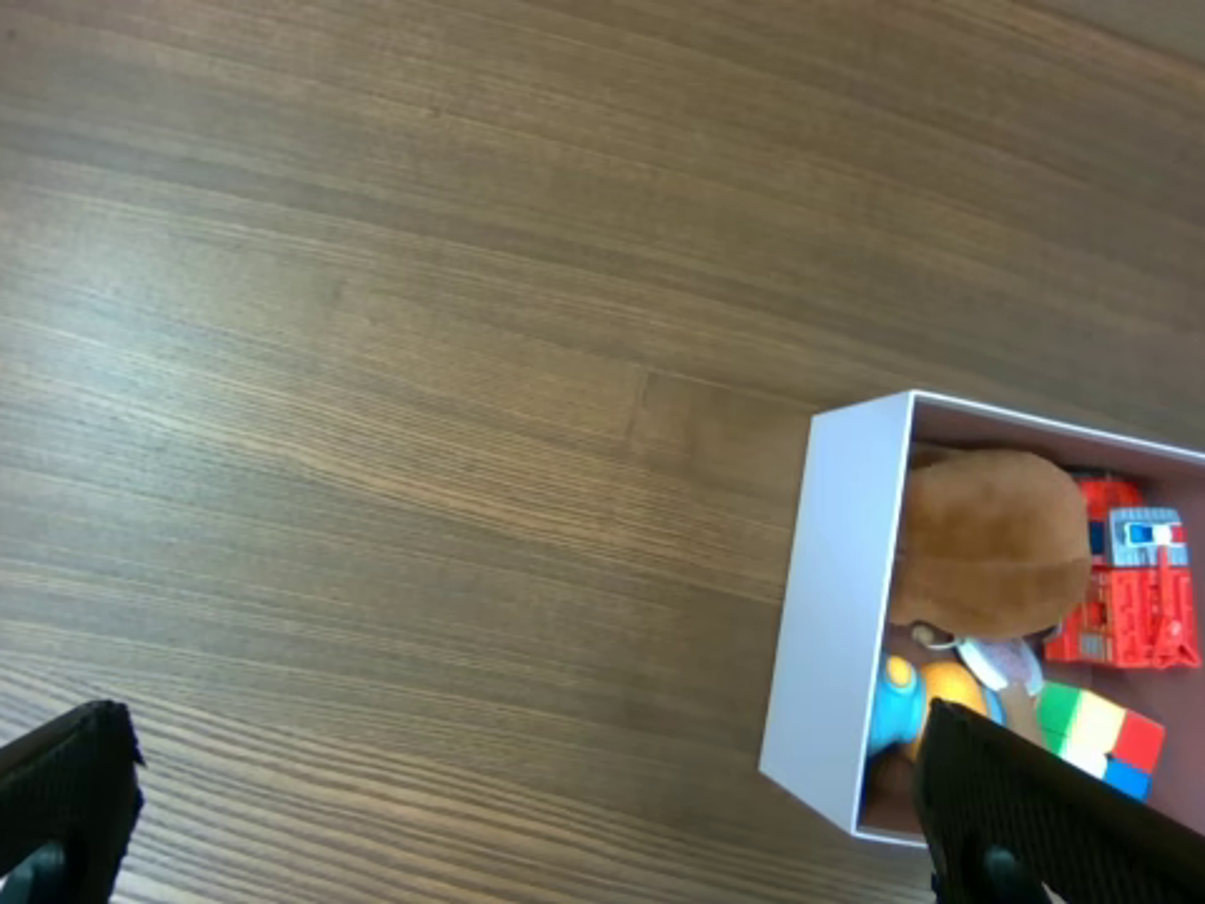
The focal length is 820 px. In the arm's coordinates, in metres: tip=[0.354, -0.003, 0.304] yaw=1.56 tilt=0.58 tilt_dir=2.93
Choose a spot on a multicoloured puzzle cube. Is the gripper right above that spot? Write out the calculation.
Multicoloured puzzle cube: pixel (1100, 737)
Spot straight below the gripper: (449, 588)
Gap right in the image ≈ 0.313 m
Gap up in the image ≈ -0.069 m
Image right, in the arm's axes = (cos(yaw), sin(yaw)) = (cos(1.56), sin(1.56)) = (0.011, 1.000)
Image up, in the arm's axes = (-sin(yaw), cos(yaw)) = (-1.000, 0.011)
Move = gap right × image right + gap up × image up = 0.313 × (0.011, 1.000) + (-0.069) × (-1.000, 0.011) = (0.072, 0.312) m
Target = tip + move = (0.354, -0.003) + (0.072, 0.312) = (0.426, 0.309) m
Distance to move = √(0.072² + 0.312²) = 0.320 m
Lined up (within 0.02 m)? 0.320 ≥ 0.02, so no
